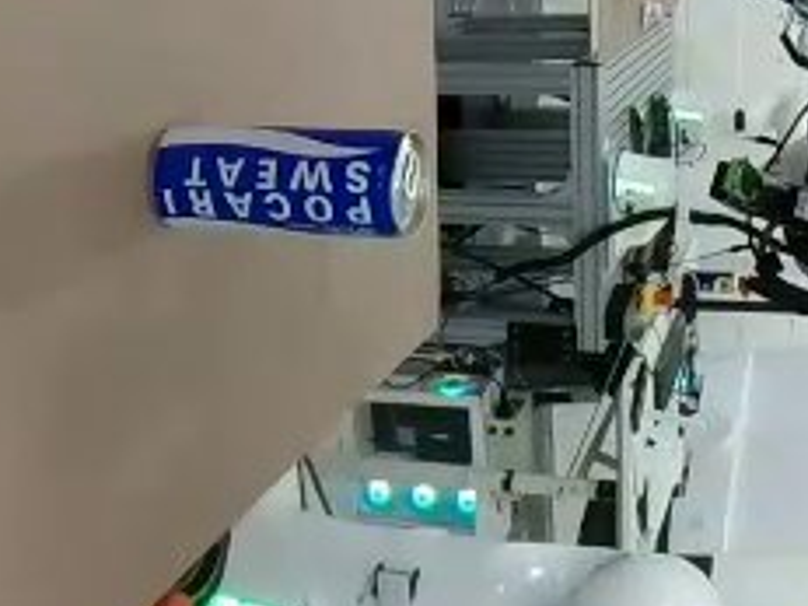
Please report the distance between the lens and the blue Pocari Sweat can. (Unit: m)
0.588
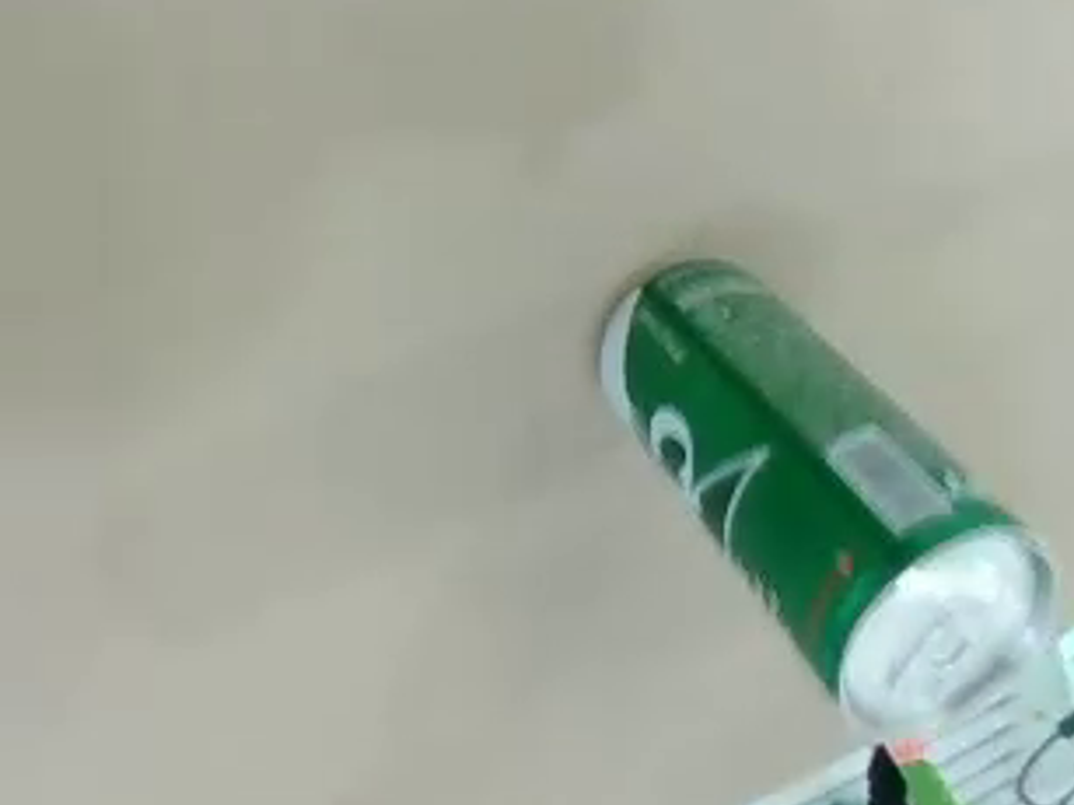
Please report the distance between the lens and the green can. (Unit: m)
0.223
